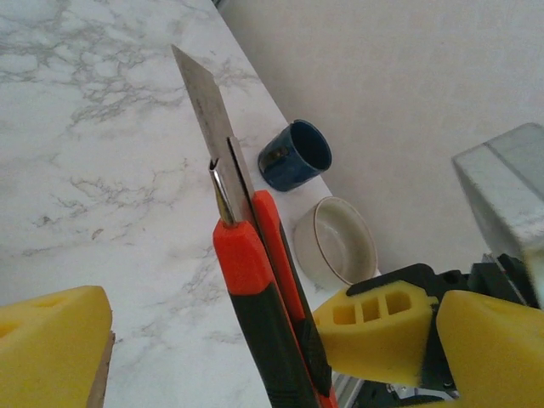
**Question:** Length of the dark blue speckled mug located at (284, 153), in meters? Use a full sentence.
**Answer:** Tip to tip, the dark blue speckled mug located at (284, 153) measures about 0.116m.

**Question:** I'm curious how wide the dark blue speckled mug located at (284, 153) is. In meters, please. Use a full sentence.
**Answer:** The estimated width of the dark blue speckled mug located at (284, 153) is 0.080m.

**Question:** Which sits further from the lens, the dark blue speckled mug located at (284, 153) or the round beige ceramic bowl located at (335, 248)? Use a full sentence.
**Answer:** Depth comparison of the round beige ceramic bowl located at (335, 248) and the dark blue speckled mug located at (284, 153): the farther is the round beige ceramic bowl.

